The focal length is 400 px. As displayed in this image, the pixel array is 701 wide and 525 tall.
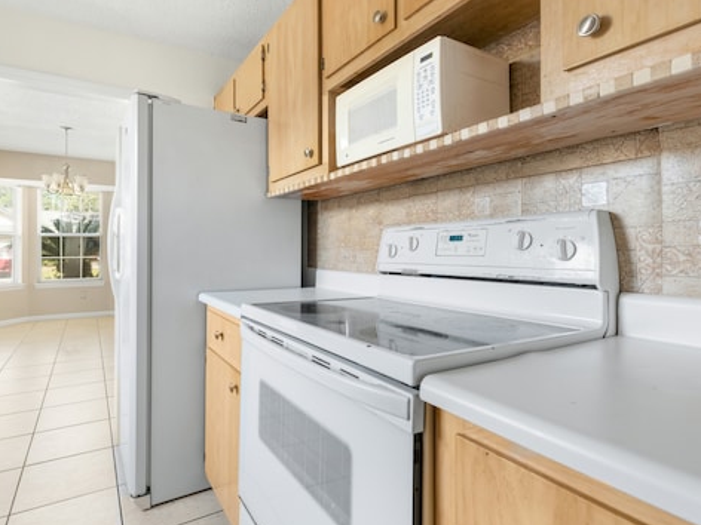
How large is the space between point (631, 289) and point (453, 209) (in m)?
0.56

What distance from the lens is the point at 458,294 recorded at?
4.25ft

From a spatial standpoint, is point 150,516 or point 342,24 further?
point 150,516

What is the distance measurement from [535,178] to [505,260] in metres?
0.25

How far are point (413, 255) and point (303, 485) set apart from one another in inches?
31.6

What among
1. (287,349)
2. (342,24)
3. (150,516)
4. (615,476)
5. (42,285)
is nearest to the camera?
(615,476)

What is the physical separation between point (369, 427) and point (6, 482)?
2047 mm

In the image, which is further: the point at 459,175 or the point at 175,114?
the point at 175,114

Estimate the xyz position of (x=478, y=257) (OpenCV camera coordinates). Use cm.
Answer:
(37, -2, 123)

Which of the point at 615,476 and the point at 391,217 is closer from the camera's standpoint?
the point at 615,476

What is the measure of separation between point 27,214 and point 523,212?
6.46 metres

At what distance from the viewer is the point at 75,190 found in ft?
14.1

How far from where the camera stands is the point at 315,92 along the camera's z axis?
1.49m

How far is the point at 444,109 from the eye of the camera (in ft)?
3.36

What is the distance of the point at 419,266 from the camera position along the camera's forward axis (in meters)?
1.42

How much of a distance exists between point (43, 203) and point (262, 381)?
6.02 m

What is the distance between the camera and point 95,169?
554 cm

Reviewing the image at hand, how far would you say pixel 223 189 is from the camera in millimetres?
1805

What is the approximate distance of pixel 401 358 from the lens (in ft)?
2.27

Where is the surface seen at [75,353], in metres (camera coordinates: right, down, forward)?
(-2.80, 0.92, 3.80)

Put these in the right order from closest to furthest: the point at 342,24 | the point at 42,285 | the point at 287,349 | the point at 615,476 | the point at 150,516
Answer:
the point at 615,476 < the point at 287,349 < the point at 342,24 < the point at 150,516 < the point at 42,285

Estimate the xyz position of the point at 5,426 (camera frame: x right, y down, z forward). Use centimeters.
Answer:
(-210, 100, 225)

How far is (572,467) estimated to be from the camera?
48 centimetres
